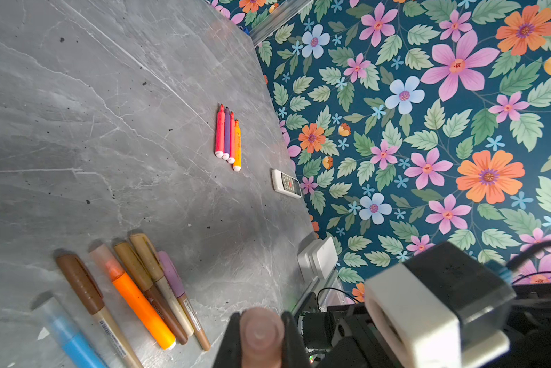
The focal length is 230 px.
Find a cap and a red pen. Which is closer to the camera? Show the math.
Cap: pixel (77, 273), depth ≈ 21.3 cm
Red pen: pixel (220, 114), depth ≈ 47.3 cm
Comparison: 21.3 < 47.3
Closer: cap
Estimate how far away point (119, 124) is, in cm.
30.0
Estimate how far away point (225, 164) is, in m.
0.458
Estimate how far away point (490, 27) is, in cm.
52.4
